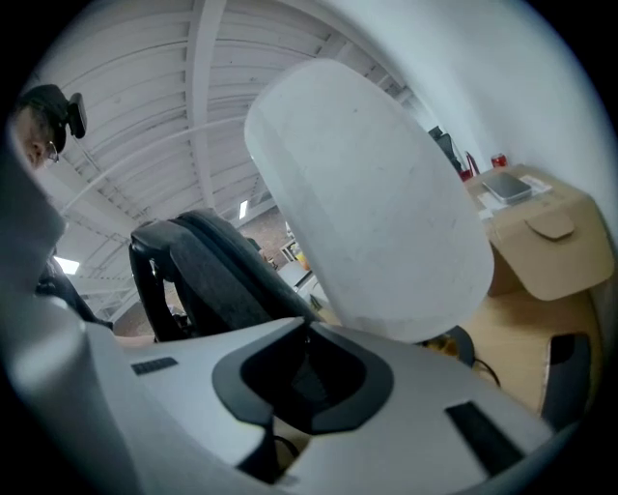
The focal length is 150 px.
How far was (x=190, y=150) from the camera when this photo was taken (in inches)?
62.58

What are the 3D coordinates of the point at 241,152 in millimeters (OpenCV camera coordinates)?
(-1294, -1826, 2369)

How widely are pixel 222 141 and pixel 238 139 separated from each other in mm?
295

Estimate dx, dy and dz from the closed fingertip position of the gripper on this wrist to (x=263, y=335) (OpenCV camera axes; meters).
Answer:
(-0.014, -0.012, -0.047)

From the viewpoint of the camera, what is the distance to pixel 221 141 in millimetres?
1826

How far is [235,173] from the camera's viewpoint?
280.0cm

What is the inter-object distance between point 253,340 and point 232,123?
2714 millimetres

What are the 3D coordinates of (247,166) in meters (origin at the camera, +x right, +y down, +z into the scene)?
(-1.378, -1.803, 2.888)

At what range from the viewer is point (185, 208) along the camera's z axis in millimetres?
2595

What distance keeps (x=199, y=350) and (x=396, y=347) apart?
80mm

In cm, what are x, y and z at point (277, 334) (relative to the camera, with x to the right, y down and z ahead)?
(-1.5, 4.2, 6.3)

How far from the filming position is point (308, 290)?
570 mm

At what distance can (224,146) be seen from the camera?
196.0 centimetres

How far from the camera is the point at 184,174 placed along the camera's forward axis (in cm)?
188.5

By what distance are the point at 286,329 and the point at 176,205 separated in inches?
141.92

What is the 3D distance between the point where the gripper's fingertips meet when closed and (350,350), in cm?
6.0

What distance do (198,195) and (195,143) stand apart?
1.551 metres

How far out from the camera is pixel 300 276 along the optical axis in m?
1.009

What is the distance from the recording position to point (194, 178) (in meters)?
2.136

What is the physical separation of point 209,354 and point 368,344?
0.213 ft
